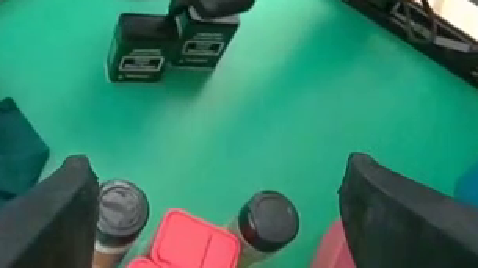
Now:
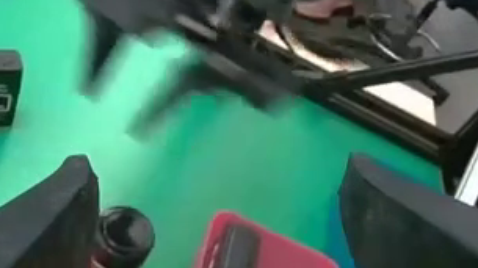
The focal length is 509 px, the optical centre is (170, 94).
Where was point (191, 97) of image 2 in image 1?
[330, 64]
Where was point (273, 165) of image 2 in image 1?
[404, 141]
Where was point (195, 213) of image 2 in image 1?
[323, 185]
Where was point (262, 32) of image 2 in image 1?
out of view
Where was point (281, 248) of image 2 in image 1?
hidden
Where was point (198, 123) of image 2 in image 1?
[333, 90]
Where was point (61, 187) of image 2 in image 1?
on the gripper
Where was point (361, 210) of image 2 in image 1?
on the gripper
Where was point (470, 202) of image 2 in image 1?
out of view
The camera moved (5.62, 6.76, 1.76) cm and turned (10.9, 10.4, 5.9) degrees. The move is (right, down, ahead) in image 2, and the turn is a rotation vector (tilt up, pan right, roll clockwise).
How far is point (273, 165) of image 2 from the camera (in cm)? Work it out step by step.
Same point in image 1: (404, 141)
Lens distortion: small
Without the rotation = (404, 141) rotated by (-10.9, -10.4, -5.9) degrees = (313, 216)
Disparity in y = 216 - 165 = 51 px
Pixels from centre = 216 - 94 = 122 px
Depth = (focal length · move down - pixels from centre · move ahead) / disparity = (509 · 6.76 - 122 · 1.76) / 51 = (3440.84 - 214.72) / 51 = 3226.12 / 51 = 63.3 cm
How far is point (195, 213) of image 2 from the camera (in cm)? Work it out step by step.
Same point in image 1: (323, 185)
Lens distortion: small
Without the rotation = (323, 185) rotated by (-10.9, -10.4, -5.9) degrees = (245, 272)
Disparity in y = 272 - 213 = 59 px
Pixels from centre = 272 - 94 = 178 px
Depth = (focal length · move down - pixels from centre · move ahead) / disparity = (509 · 6.76 - 178 · 1.76) / 59 = (3440.84 - 313.28) / 59 = 3127.56 / 59 = 53.0 cm
